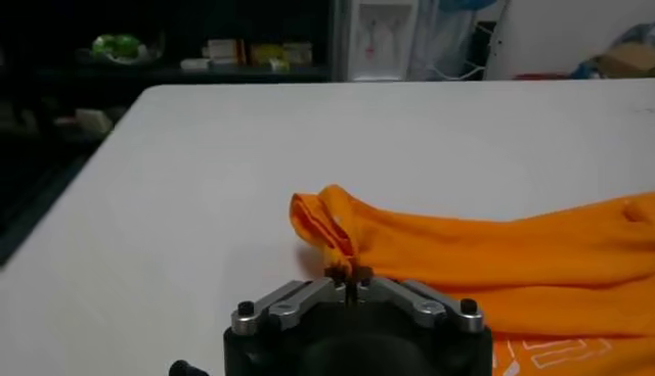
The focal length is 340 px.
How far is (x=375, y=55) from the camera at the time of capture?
5.166 feet

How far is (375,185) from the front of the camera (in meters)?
0.378

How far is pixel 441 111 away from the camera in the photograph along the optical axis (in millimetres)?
540

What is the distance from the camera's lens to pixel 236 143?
44.0 cm

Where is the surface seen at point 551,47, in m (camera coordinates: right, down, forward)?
(1.332, -0.867, 2.009)

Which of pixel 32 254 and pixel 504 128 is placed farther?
pixel 504 128

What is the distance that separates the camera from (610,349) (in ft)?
0.808

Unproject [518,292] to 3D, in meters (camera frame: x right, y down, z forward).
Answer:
(0.150, 0.081, 0.266)

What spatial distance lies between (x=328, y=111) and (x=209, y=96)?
0.203 m

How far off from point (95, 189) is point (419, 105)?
1.529 feet

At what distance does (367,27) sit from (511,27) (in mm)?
996

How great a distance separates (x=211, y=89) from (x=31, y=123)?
182.7 centimetres

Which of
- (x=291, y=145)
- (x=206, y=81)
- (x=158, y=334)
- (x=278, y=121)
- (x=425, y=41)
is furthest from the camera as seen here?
(x=425, y=41)

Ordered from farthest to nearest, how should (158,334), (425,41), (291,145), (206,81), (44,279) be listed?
(425,41) → (206,81) → (291,145) → (44,279) → (158,334)

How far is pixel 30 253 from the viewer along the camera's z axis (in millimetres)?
285

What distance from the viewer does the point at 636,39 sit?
197.3 centimetres

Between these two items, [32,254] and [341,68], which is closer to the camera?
[32,254]

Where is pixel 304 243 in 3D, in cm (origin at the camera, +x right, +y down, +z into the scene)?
(-2.4, 4.8, 30.5)

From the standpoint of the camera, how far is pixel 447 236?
0.293 meters

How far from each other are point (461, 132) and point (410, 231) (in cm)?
25.8

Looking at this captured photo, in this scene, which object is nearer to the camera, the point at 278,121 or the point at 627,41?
the point at 278,121

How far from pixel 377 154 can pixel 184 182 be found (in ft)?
0.761

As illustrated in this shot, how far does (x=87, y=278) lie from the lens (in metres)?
0.268
